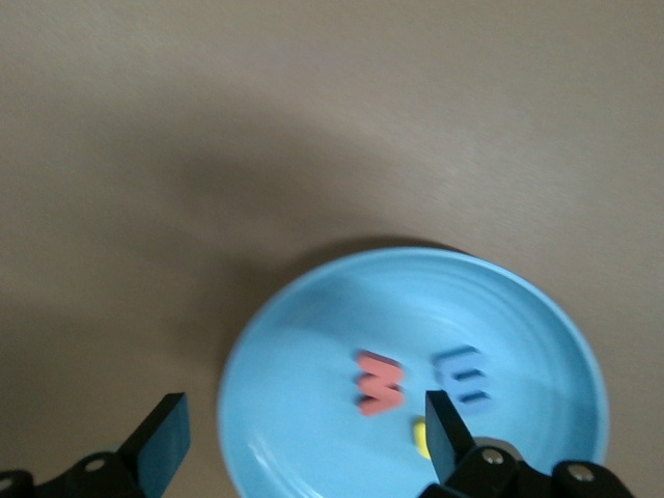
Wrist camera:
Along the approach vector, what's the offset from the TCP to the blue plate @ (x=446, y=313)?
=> 0.050 m
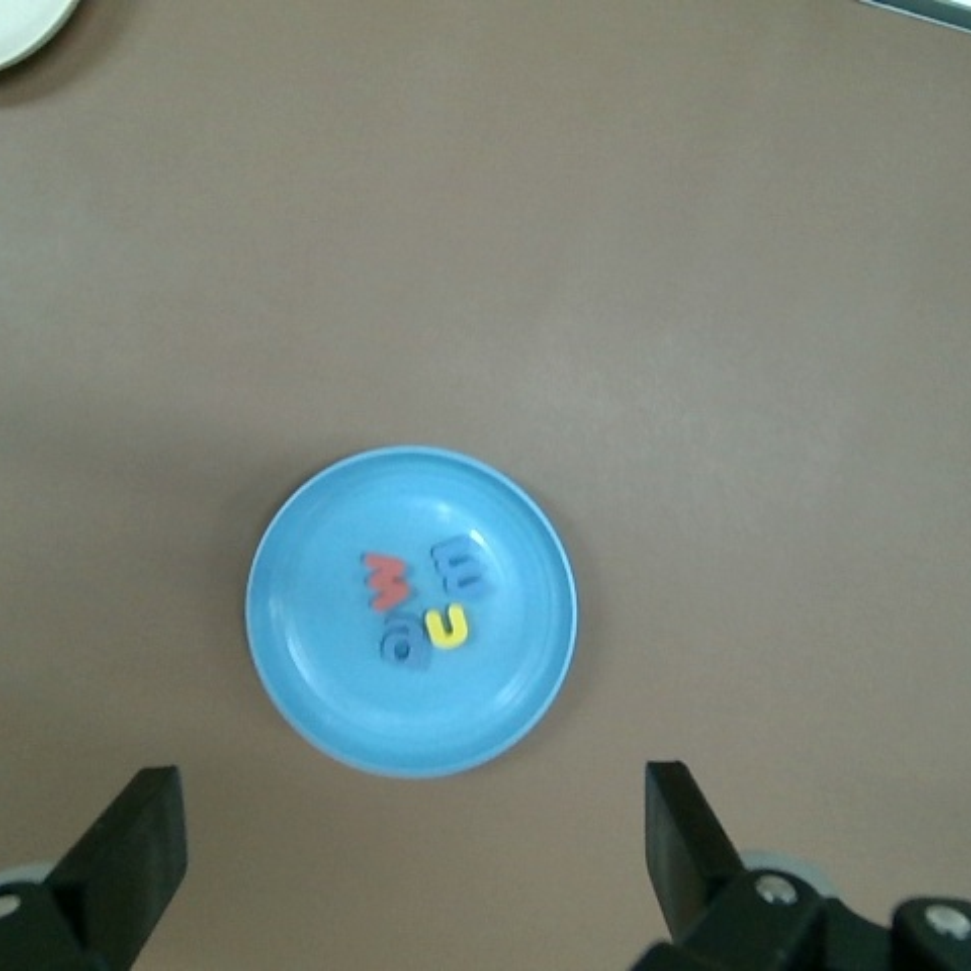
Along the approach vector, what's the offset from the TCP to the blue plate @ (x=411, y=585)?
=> 0.315 m
